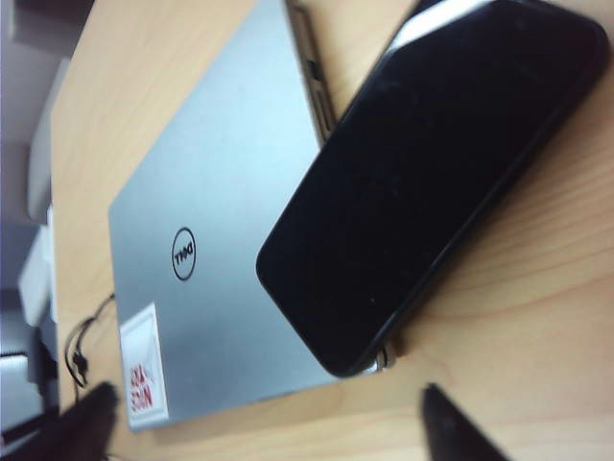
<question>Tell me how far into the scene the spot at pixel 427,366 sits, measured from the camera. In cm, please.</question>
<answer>It's 18.9cm away.</answer>
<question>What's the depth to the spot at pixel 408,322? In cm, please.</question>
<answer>It's roughly 19.7cm from the lens.</answer>
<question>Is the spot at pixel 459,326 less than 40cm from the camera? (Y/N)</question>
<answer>Y</answer>
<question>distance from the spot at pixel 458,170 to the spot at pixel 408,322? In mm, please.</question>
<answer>It comes to 73mm.</answer>
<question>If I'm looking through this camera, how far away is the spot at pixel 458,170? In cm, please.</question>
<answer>That's 16.3cm.</answer>
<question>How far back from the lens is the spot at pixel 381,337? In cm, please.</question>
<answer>It's about 17.7cm away.</answer>
